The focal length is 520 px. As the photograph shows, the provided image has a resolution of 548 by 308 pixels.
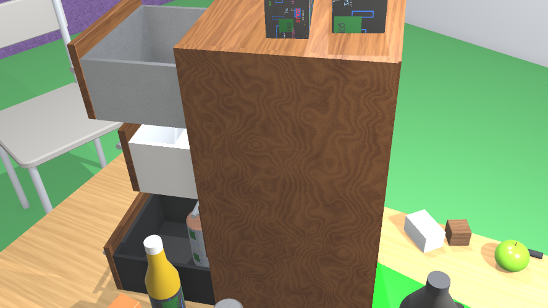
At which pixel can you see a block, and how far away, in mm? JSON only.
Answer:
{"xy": [424, 231], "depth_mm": 1130}

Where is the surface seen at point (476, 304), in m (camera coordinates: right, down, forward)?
(0.398, 0.296, 1.027)

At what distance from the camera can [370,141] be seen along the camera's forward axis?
2.274ft

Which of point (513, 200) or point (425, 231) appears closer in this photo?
point (425, 231)

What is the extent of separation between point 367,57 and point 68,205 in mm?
952

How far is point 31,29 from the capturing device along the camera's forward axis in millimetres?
1974

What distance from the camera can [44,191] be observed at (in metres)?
1.850

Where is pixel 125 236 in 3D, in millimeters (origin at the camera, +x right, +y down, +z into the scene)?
(-299, 166, 1050)

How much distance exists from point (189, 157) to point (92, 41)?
0.224m

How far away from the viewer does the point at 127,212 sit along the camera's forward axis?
1072mm

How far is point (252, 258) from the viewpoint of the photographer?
2.921ft

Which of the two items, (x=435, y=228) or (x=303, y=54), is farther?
(x=435, y=228)

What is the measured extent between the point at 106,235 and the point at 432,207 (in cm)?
141.8

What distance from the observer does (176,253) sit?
1.143m

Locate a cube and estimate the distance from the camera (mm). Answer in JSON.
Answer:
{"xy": [458, 232], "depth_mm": 1126}

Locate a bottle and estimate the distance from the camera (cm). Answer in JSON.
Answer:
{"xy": [162, 278], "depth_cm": 90.4}

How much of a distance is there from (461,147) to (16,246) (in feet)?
6.518

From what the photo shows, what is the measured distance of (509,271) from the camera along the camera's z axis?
1.071 m

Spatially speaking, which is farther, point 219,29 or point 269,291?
point 269,291

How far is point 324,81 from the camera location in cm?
65.6
